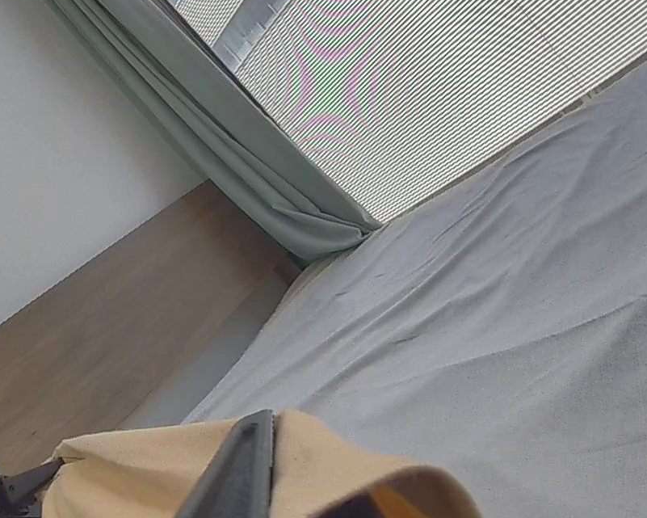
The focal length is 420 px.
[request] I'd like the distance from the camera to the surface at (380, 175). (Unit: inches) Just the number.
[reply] 50.2
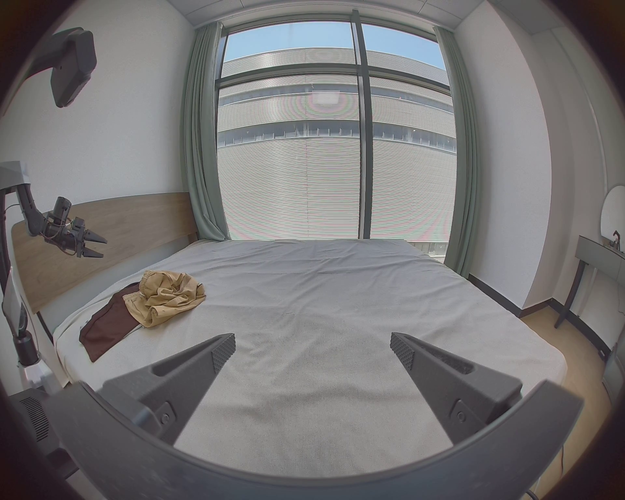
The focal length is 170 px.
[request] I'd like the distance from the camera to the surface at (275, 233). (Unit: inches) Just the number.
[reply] 61.8
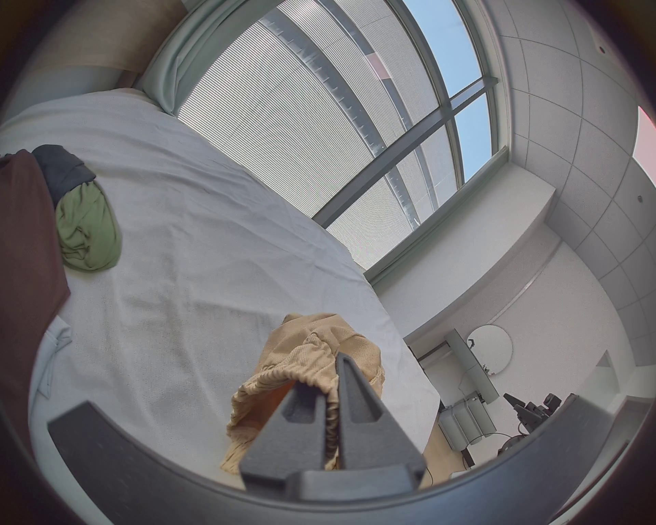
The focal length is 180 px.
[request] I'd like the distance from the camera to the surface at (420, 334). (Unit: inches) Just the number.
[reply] 78.2
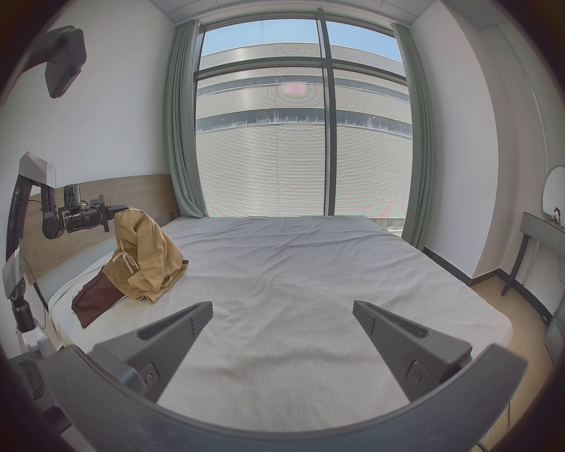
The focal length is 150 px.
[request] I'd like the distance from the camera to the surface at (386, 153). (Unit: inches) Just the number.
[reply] 50.2
